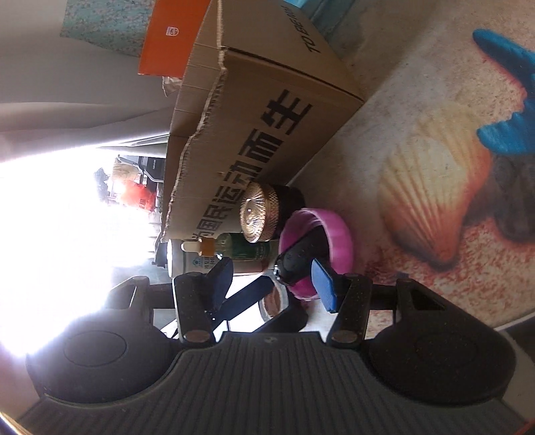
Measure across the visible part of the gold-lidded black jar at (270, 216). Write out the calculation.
True size: about 5.3 cm
Endpoints: (267, 240), (275, 185)
Size in the image = sqrt((275 - 267)^2 + (240 - 185)^2) = 56 px
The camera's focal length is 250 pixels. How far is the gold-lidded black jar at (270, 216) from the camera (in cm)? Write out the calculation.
Depth = focal length * true size / size in the image = 250 * 5.3 / 56 = 23.7 cm
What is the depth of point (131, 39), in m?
1.30
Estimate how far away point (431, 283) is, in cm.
12.1
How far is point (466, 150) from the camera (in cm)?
10.6
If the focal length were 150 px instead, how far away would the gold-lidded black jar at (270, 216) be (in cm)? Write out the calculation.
Depth = focal length * true size / size in the image = 150 * 5.3 / 56 = 14.2 cm
